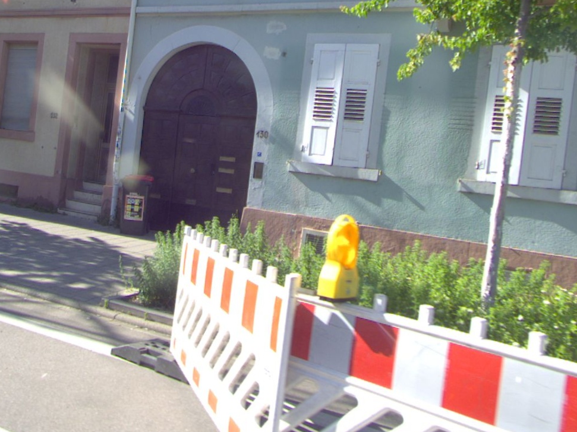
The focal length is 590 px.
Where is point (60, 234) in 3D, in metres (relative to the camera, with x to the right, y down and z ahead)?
(-3.99, 0.33, 9.86)

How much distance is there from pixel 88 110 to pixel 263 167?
465cm

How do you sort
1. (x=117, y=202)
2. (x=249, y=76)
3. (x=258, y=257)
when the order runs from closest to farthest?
1. (x=258, y=257)
2. (x=249, y=76)
3. (x=117, y=202)

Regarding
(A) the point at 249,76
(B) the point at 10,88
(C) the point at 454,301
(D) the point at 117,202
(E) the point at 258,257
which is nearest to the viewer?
(C) the point at 454,301

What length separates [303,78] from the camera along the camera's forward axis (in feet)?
33.5

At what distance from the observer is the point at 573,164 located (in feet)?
29.4

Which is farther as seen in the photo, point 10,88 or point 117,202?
point 10,88

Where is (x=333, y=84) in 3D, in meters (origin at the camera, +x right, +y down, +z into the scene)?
(0.73, -2.13, 9.98)

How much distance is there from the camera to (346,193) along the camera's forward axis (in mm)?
9984

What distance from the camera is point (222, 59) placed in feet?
35.7

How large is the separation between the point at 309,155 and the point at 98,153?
17.7ft

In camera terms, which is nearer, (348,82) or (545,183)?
(545,183)

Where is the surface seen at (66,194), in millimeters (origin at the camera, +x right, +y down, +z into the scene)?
(-4795, -417, 12161)

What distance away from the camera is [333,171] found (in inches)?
394

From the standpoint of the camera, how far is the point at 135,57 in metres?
11.3

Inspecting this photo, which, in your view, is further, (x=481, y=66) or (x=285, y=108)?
(x=285, y=108)

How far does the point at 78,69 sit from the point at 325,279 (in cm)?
856

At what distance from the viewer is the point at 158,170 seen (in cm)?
1145

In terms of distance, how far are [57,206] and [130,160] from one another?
6.74 feet

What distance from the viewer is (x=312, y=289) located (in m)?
5.64

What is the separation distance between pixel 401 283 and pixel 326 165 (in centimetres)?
433

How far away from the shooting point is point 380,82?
976cm

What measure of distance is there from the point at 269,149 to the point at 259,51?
5.62 ft
